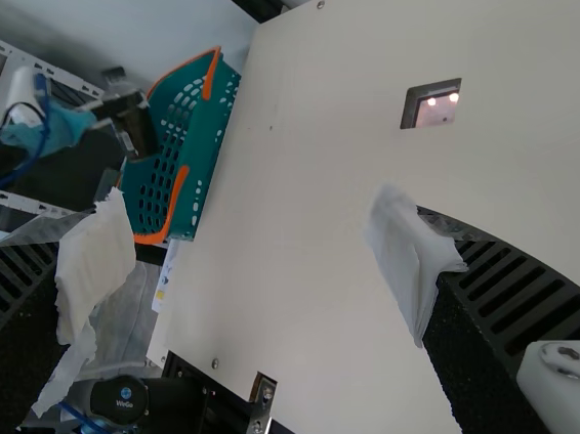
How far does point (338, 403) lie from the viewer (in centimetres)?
41.2

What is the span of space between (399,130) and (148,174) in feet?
1.98

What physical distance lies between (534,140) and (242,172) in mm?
412

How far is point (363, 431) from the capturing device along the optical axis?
385 mm

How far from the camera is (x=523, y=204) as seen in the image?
34.3cm

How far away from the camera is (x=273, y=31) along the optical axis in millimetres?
698

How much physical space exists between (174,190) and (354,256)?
1.137 ft

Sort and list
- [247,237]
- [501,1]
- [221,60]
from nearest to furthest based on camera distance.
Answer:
[501,1], [247,237], [221,60]

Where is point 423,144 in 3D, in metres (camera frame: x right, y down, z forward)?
(0.140, -0.076, 0.426)

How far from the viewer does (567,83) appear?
34.4 centimetres

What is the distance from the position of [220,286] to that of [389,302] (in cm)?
28.7

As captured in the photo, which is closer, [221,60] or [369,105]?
[369,105]

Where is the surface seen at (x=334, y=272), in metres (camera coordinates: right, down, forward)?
(0.051, 0.064, 0.463)

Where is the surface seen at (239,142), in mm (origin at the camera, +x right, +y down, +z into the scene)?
(-86, -125, 678)

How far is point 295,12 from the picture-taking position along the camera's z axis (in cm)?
66.6

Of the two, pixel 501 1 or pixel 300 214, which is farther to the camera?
pixel 300 214

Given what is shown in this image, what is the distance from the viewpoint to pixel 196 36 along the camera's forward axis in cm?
93.4

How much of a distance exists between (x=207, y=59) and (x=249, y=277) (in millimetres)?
462

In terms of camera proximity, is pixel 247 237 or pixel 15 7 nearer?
pixel 247 237

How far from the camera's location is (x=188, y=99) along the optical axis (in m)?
0.93

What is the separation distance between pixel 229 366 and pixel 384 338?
244 millimetres

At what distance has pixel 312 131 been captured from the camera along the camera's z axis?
0.56m

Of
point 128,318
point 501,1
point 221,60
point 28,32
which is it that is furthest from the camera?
point 128,318
